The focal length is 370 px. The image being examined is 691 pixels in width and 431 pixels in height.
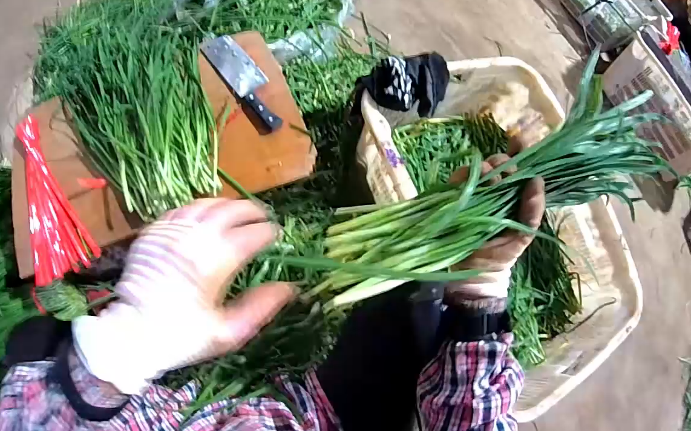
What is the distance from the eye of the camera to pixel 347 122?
84.7 cm

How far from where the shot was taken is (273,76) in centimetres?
66.3

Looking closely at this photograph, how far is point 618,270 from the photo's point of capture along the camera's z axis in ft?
2.174

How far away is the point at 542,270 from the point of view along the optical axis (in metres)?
0.788

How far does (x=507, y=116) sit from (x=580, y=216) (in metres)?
0.308

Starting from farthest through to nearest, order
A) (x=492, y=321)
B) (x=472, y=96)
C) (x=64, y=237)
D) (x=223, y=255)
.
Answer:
(x=472, y=96), (x=64, y=237), (x=492, y=321), (x=223, y=255)

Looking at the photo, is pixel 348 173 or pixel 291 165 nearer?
pixel 291 165

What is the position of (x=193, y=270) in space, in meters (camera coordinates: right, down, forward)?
(-0.092, 0.033, 0.210)

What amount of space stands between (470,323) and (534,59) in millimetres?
1335

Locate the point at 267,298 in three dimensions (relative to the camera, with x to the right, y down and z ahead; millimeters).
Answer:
(-52, 55, 237)

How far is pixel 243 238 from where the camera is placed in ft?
0.796

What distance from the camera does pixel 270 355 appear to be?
50.9 cm

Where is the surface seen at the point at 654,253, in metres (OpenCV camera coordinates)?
(1.256, 0.158, 1.117)

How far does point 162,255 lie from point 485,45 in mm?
1367

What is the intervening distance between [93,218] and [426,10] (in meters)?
1.287

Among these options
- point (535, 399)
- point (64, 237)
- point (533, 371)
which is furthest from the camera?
point (533, 371)

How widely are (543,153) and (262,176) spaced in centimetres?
44.5

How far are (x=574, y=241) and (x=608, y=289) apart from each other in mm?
153

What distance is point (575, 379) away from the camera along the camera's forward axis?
0.529m

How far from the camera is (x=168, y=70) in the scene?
58.4 cm

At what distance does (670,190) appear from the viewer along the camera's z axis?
1200 mm

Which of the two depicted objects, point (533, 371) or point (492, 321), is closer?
point (492, 321)
